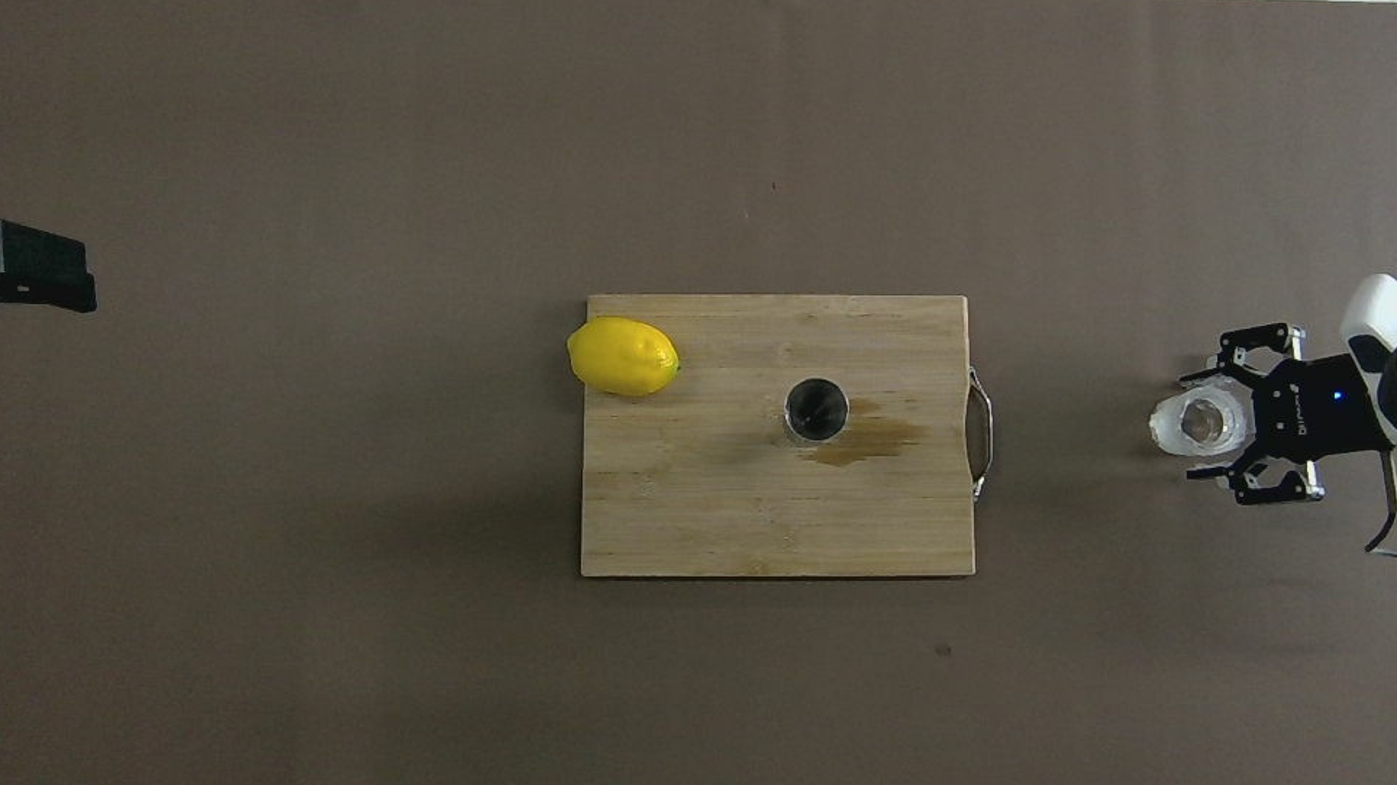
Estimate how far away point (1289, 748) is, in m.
0.847
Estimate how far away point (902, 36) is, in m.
0.929
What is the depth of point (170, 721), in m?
0.823
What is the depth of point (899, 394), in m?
0.858
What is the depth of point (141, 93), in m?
0.919
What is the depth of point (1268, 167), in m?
0.915
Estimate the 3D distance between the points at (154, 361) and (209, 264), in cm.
9.7
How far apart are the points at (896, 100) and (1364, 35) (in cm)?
44.5
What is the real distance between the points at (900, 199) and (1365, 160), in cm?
43.5
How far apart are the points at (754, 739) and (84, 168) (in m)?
0.785
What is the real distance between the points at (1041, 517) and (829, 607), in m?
0.201
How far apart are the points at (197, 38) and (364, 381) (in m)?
0.368
